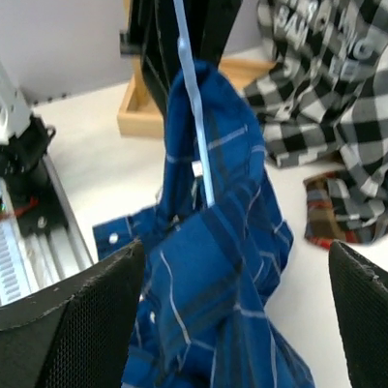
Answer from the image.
Taken left-right from the claw, the shirt @ x=215, y=298 is located 10 millimeters to the left.
The depth of the shirt @ x=215, y=298 is 181 millimeters.
